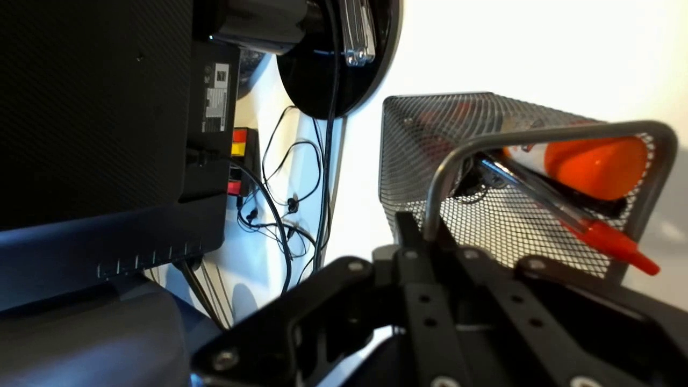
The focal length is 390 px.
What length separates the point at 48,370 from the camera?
433 mm

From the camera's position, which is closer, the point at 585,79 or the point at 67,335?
the point at 585,79

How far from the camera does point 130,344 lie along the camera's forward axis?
0.497 metres

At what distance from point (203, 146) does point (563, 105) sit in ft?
1.098

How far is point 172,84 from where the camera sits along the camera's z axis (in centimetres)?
33.5

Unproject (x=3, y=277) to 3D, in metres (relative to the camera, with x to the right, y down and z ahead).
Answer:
(-0.277, 0.066, 0.319)

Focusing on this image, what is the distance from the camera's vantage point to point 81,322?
479 millimetres

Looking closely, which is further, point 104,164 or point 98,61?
point 104,164

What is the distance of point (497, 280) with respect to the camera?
10.7cm

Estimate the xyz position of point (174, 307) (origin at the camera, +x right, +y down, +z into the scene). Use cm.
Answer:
(-24.2, 15.7, 55.6)

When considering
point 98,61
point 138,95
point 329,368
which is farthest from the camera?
point 138,95

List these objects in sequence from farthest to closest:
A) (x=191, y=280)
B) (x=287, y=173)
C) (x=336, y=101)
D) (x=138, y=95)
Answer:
1. (x=191, y=280)
2. (x=287, y=173)
3. (x=336, y=101)
4. (x=138, y=95)

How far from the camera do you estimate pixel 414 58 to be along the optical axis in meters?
0.383

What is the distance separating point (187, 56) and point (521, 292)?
0.328 m

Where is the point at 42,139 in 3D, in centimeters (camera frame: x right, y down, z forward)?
(-21.8, -4.0, 28.3)

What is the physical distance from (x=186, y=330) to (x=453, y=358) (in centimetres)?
73.1

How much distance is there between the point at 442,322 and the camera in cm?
8.9

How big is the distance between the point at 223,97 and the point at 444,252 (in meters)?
0.342

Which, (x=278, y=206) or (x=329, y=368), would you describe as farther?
(x=278, y=206)

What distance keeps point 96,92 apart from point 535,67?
13.33 inches

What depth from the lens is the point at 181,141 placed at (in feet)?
1.195

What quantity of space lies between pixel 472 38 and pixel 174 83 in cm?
26.0

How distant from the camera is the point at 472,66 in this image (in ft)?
1.139
